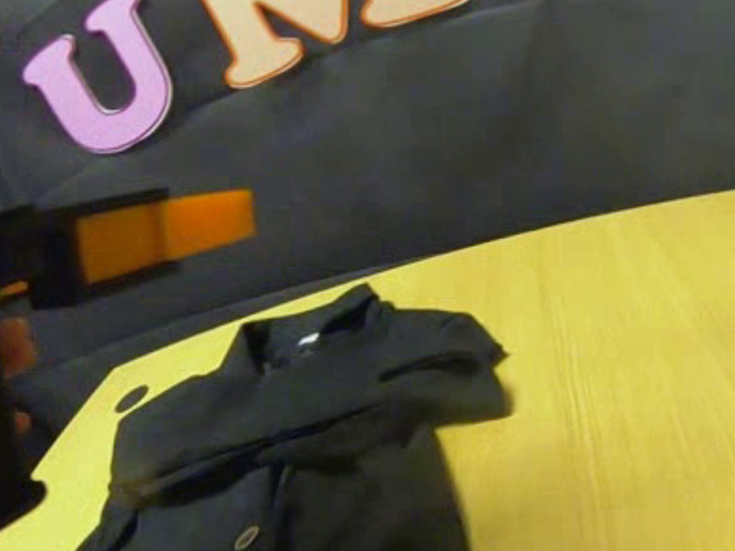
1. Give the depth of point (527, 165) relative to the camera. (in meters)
0.778 meters
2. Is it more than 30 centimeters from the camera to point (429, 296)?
yes
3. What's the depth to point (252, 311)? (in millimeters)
983 millimeters
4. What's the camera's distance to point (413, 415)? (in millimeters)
402 millimeters
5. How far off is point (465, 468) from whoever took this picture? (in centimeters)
35.7 centimeters
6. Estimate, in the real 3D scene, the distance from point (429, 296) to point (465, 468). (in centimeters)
31.5 centimeters
